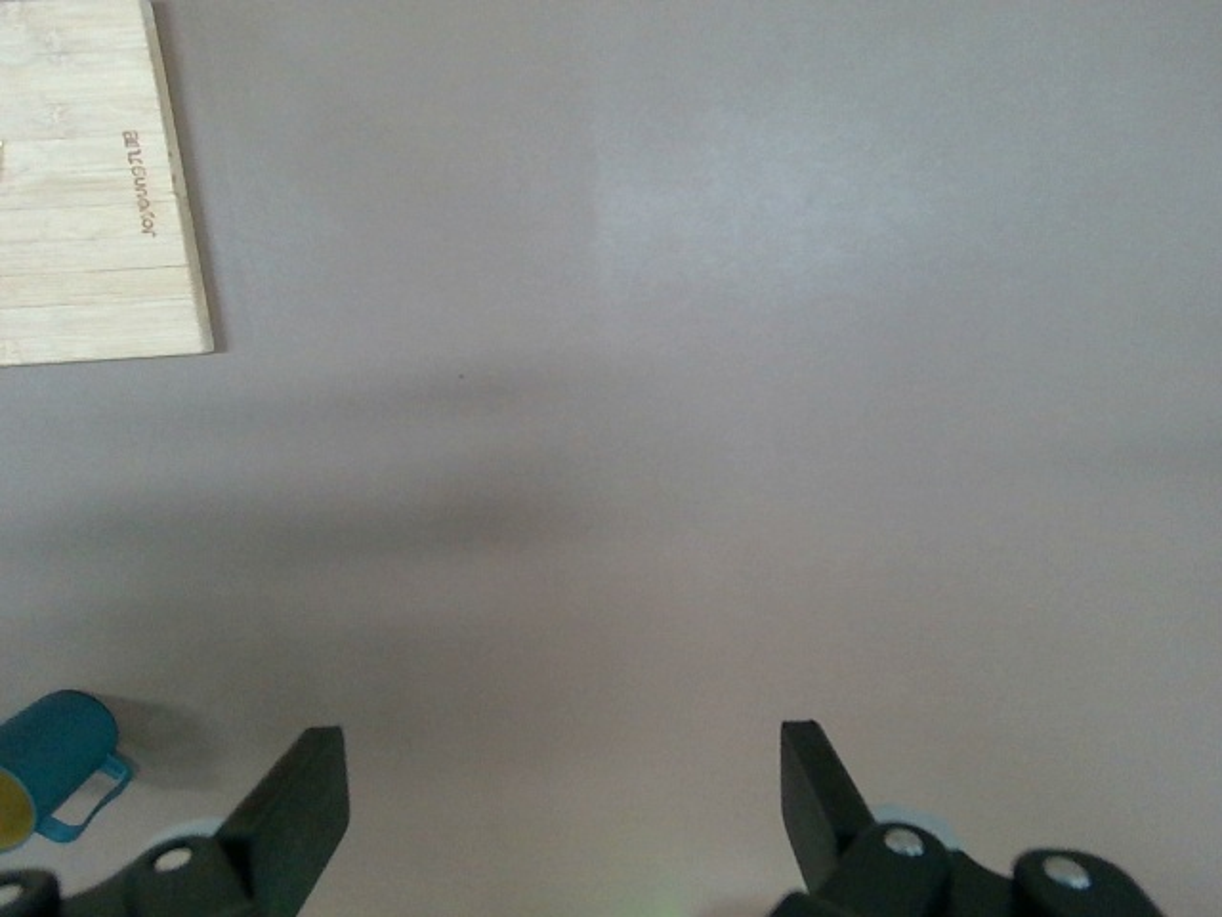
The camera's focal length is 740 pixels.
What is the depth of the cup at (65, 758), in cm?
56.8
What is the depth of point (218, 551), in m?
0.601
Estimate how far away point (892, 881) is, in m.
0.096
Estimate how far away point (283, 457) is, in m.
0.582
